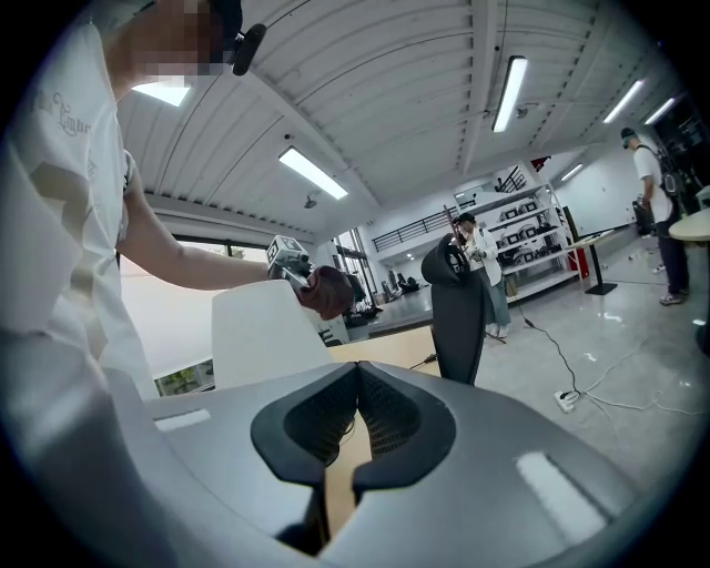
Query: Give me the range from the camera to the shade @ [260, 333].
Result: The camera is 0.7 ft from the shade @ [260, 333].
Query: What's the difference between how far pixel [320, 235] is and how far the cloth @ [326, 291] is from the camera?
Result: Around 12.2 ft, I think.
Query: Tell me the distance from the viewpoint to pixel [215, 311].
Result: About 0.7 ft from the camera.
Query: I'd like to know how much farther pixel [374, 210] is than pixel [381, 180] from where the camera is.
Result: Roughly 2.5 ft farther from the camera.
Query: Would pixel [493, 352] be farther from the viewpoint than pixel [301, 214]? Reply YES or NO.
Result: NO
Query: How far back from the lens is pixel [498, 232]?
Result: Its depth is about 7.8 ft.
